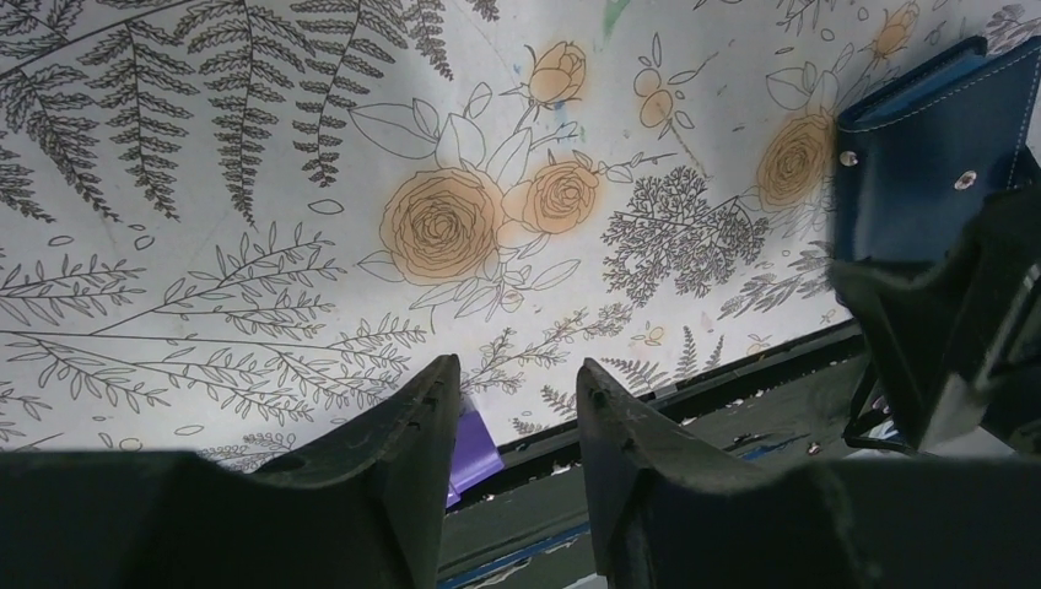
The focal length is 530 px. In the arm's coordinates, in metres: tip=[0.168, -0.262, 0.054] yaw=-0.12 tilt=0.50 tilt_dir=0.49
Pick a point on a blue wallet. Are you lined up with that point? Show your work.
Blue wallet: pixel (931, 152)
Spot straight below the gripper: (464, 287)
Offset right in the picture: about 0.193 m
Offset up in the picture: about 0.030 m
Picture right, in the arm's axes = (cos(yaw), sin(yaw)) = (cos(-0.12), sin(-0.12)) = (0.993, -0.120)
Picture up, in the arm's axes = (-sin(yaw), cos(yaw)) = (0.120, 0.993)
Move = offset right * picture right + offset up * picture up = 0.193 * (0.993, -0.120) + 0.030 * (0.120, 0.993) = (0.195, 0.007) m
Goal = tip + move = (0.168, -0.262) + (0.195, 0.007) = (0.363, -0.255) m
Length of the move = sqrt(0.195^2 + 0.007^2) = 0.195 m
Lined up (within 0.02 m)? 0.195 >= 0.02, so no
